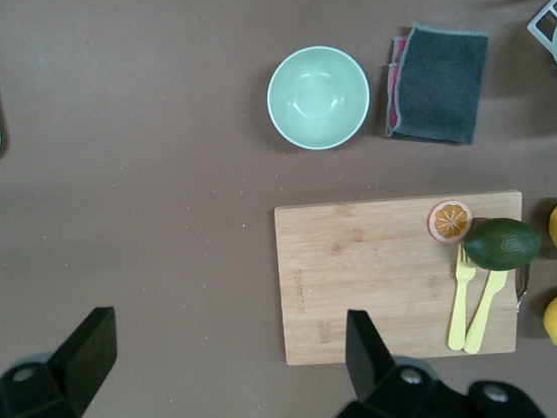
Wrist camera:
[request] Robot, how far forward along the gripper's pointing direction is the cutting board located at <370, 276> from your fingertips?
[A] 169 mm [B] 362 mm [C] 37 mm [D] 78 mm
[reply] [B] 362 mm
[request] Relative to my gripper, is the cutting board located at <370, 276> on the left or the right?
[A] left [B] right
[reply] [B] right
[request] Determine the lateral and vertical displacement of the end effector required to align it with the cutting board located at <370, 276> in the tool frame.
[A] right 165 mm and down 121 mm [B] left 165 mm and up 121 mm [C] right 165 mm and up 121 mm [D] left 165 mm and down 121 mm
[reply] [A] right 165 mm and down 121 mm
